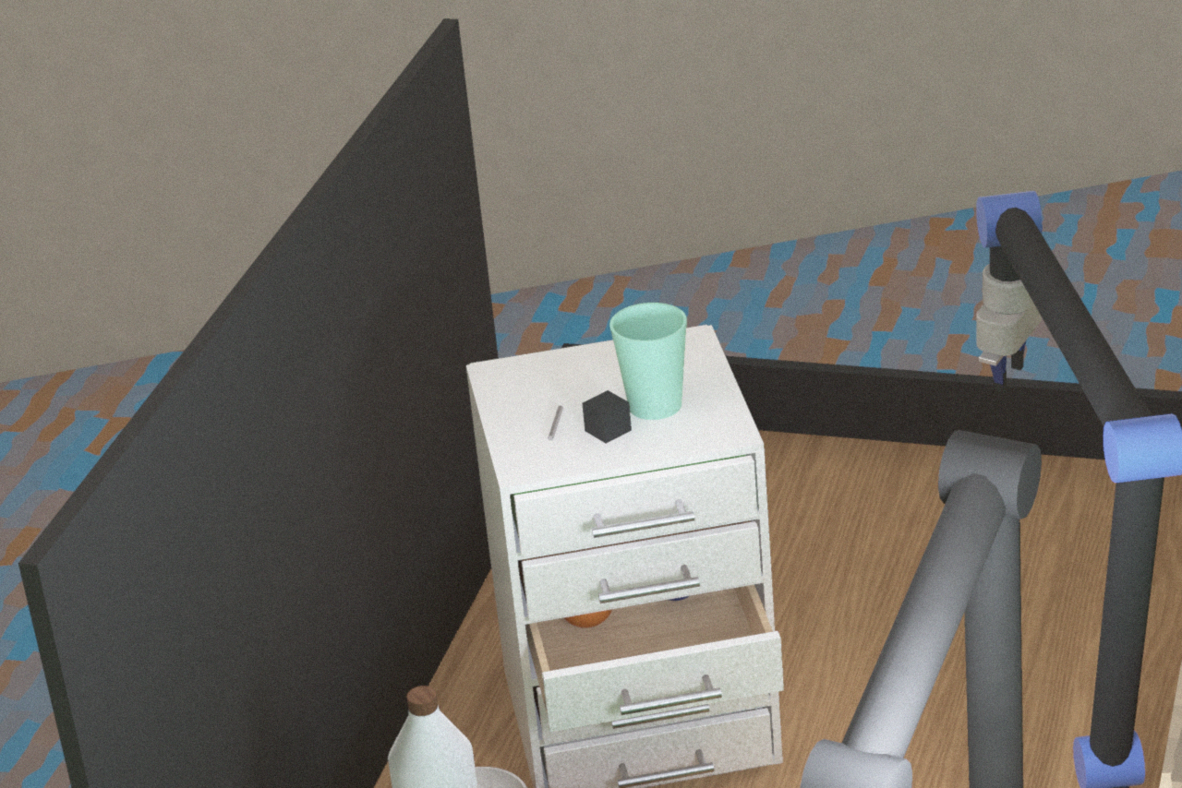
How long would a straight line from the cup at <651, 357> to the block at <607, 416> be?
A: 0.03m
B: 0.08m
C: 0.05m
B
Judging from the image, how far is the point at <560, 672> from the point at <483, 785>?
A: 0.27m
B: 0.49m
A
What is the depth value of the block at <607, 416>?
A: 2.91m
B: 5.45m
A
Between the point at <1019, 178> and the point at <801, 725>, which is nearer the lens?
A: the point at <1019, 178>
B: the point at <801, 725>
B
Compute the norm of the vector from the point at <1019, 178> to the point at <995, 728>.
A: 2.55m
B: 3.62m
B
